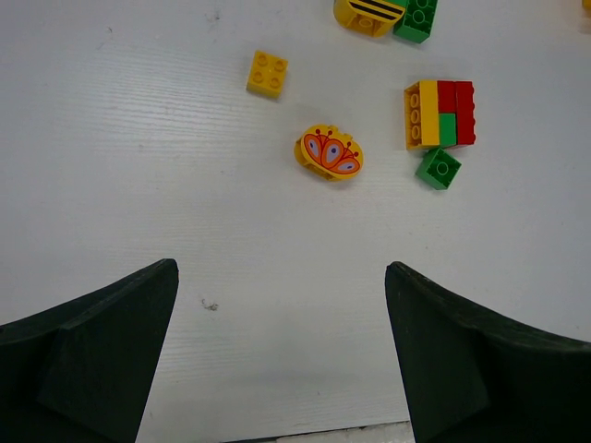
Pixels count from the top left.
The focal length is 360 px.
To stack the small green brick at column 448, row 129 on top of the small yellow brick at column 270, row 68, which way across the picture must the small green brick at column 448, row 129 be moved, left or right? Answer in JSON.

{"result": "left"}

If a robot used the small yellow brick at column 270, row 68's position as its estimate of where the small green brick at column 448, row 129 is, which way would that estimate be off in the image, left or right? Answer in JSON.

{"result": "left"}

